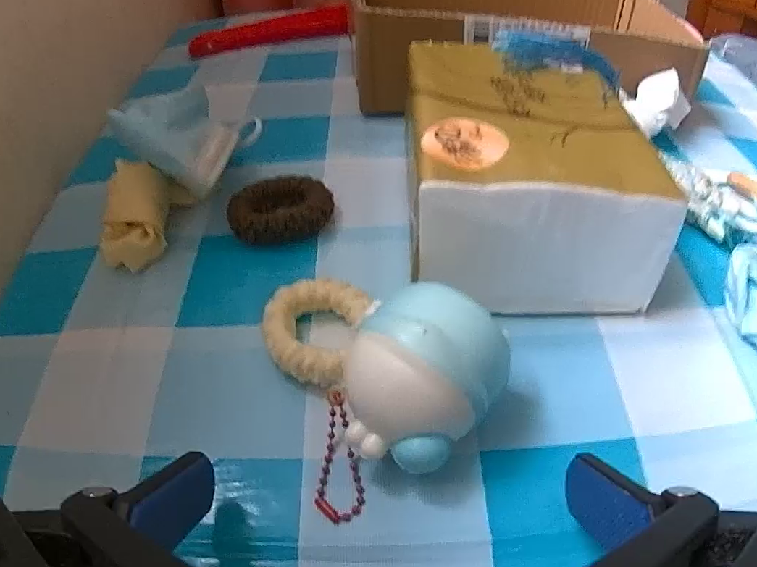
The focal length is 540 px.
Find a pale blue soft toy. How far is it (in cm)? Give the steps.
Position in the image: (427, 364)
Edge pixels: (363, 455), (471, 299)
Apparent size = sqrt((471 - 363)^2 + (455 - 299)^2) = 190 px
Actual size: about 5.4 cm
Depth = focal length * actual size / apparent size = 540 * 5.4 / 190 = 15.3 cm
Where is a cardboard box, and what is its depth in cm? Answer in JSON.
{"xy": [543, 204], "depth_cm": 16.4}
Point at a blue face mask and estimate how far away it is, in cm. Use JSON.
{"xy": [169, 132], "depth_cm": 20.8}
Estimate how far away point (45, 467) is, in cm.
16.1
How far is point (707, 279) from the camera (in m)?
0.219
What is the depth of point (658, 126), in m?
0.272
